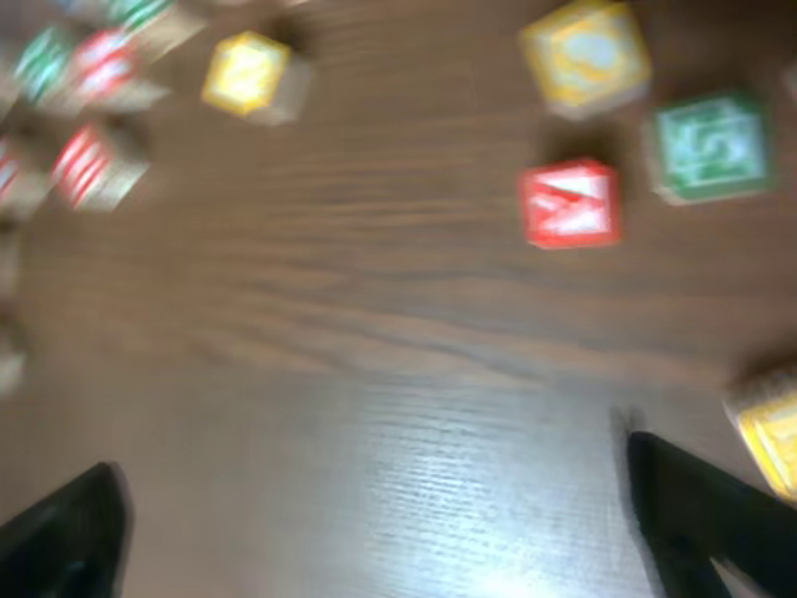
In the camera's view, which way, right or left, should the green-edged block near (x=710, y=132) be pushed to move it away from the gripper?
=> right
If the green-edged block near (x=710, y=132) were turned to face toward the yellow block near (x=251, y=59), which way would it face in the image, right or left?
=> left
